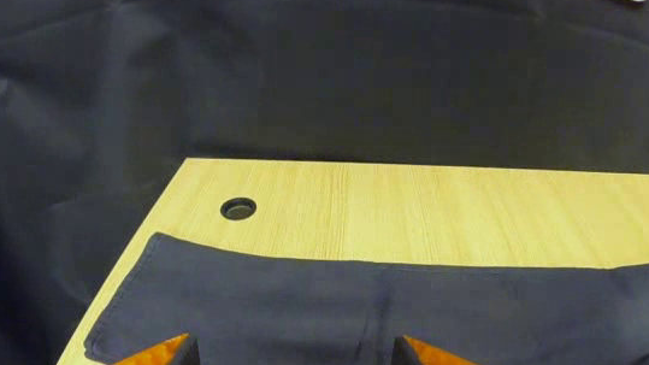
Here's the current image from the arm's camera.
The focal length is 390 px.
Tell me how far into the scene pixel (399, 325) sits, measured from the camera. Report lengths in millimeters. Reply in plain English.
Close to 394 millimeters.
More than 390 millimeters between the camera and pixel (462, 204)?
Yes.
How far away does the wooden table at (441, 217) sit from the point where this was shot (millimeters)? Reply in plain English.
555 millimeters or so.
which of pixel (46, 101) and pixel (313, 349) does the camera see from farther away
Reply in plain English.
I think pixel (46, 101).
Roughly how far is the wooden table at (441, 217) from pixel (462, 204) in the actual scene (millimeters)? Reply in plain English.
55 millimeters or so.
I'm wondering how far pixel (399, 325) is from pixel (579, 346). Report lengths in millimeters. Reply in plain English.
It's about 225 millimeters.
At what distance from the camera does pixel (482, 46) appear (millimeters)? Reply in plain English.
I'd say 489 millimeters.
